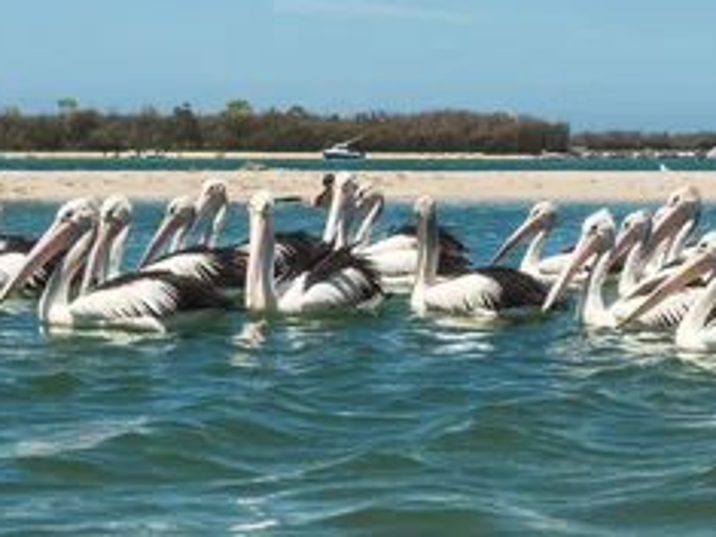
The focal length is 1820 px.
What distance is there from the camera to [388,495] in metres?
5.67

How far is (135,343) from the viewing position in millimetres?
10259

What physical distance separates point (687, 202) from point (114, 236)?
3.70m

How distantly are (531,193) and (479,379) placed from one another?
21.1 meters

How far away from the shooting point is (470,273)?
1150 cm

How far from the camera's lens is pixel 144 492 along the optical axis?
19.2ft

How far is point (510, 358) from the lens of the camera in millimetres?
9469

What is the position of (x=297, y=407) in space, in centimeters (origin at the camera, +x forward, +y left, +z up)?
(767, 25, -58)

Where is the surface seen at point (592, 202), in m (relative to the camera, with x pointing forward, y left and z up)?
(26.21, -3.39, 0.95)

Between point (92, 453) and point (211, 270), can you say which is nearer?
point (92, 453)

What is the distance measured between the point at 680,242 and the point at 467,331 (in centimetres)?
224

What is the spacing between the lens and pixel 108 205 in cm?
1141

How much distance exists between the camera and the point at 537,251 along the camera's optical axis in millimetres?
13357

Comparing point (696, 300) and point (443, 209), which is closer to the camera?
point (696, 300)

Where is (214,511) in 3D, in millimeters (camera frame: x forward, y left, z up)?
(5521, 422, -722)

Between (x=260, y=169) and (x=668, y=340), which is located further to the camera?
(x=260, y=169)

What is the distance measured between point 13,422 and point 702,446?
270cm

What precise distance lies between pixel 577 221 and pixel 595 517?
1826 cm

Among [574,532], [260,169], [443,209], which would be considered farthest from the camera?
[260,169]

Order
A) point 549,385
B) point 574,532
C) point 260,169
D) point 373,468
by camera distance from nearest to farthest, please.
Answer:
point 574,532 → point 373,468 → point 549,385 → point 260,169

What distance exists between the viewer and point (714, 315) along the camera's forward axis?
948 centimetres

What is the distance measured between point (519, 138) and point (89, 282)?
45.3m

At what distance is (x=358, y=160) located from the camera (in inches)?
1965
